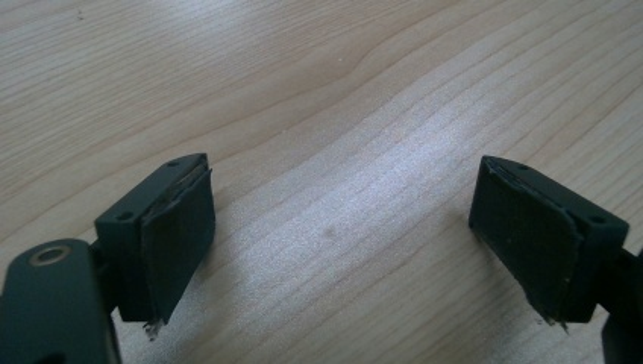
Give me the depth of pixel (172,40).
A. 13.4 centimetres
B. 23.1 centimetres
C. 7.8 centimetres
A.
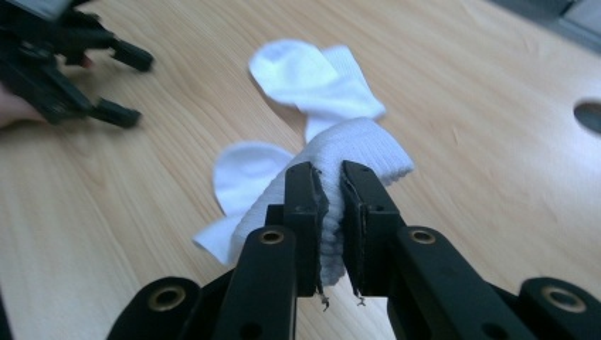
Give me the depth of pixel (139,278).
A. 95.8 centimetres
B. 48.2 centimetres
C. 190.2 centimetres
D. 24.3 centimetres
D.
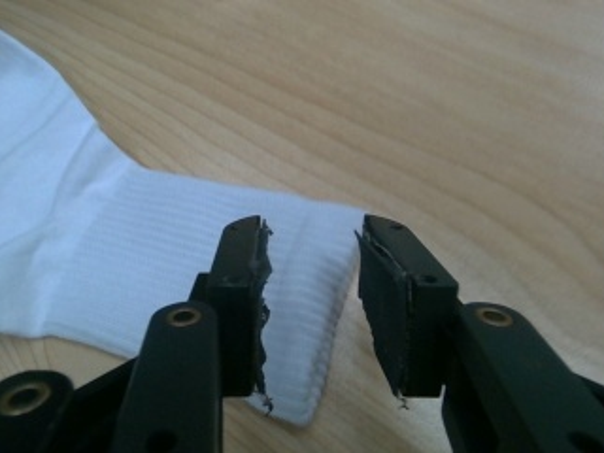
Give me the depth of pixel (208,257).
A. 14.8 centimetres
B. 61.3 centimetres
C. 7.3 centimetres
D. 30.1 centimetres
A.
